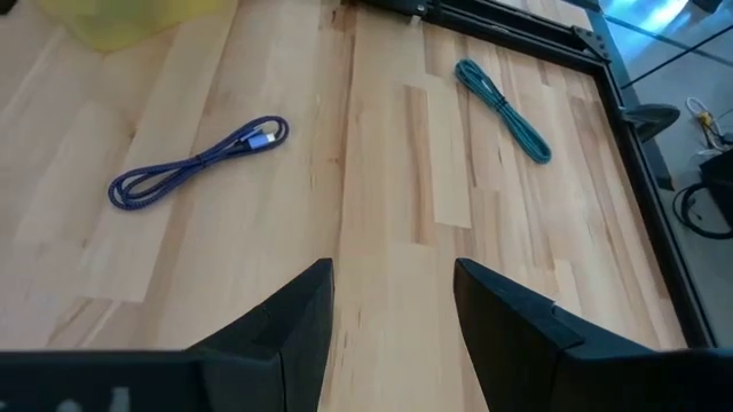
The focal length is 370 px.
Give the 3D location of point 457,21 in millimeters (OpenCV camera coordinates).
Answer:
(130, -262, 512)

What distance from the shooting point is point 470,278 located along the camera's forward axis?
0.302ft

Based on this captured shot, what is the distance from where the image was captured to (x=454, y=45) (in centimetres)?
50.6

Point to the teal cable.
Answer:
(504, 109)

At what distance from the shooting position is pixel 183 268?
0.28 meters

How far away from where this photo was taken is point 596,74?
1.893 ft

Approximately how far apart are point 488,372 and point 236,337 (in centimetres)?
5.7

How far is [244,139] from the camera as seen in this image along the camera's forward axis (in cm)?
32.7

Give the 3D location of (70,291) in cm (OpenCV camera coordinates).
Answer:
(-20.1, 5.6, 24.9)

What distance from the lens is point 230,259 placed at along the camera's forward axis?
29.1 centimetres

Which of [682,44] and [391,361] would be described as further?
[682,44]

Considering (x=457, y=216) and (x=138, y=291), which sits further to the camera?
(x=457, y=216)

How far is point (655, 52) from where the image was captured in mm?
2750

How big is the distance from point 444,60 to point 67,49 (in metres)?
0.41

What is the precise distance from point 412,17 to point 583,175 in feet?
1.01

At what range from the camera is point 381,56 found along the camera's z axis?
0.45 meters

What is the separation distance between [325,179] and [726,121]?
3449 millimetres

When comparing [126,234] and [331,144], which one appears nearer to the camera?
[126,234]
